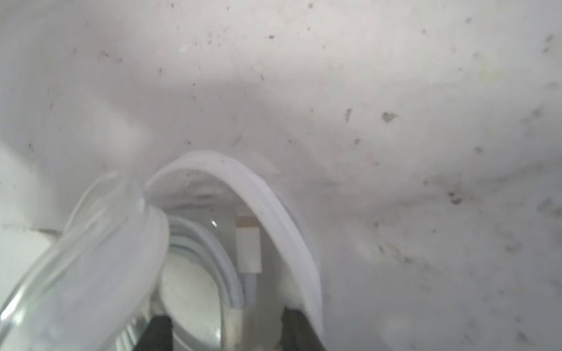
- which farther point (x=115, y=4) or point (x=482, y=35): Point (x=115, y=4).
- depth at the case @ (x=293, y=228): 11.2 centimetres.
- point (x=115, y=4)–the case @ (x=293, y=228) distance: 12.0 centimetres.
- point (x=366, y=157) or point (x=94, y=104) in front: Point (x=366, y=157).
- point (x=483, y=326) depth estimate: 9.5 centimetres.
- point (x=405, y=78) depth: 9.9 centimetres.
